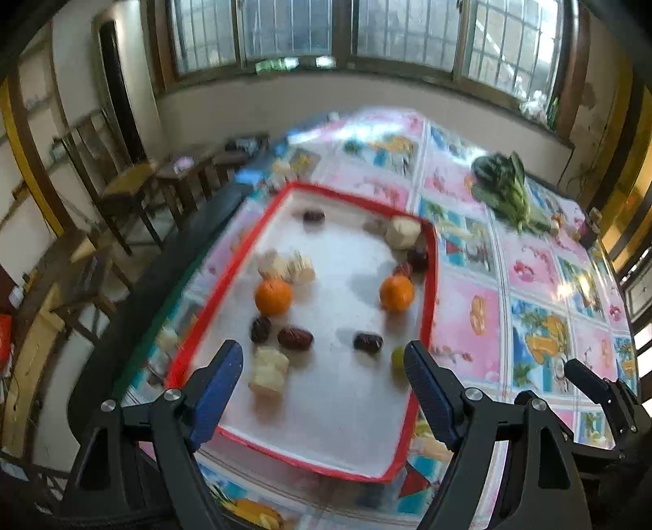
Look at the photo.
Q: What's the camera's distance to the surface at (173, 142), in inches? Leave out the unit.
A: 54.6
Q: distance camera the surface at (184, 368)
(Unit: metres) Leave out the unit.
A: 0.180
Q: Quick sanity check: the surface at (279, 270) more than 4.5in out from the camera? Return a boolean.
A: True
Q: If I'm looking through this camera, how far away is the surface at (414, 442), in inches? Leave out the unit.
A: 6.5
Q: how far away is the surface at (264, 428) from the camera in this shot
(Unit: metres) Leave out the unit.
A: 0.170
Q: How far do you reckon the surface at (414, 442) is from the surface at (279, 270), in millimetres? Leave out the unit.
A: 197
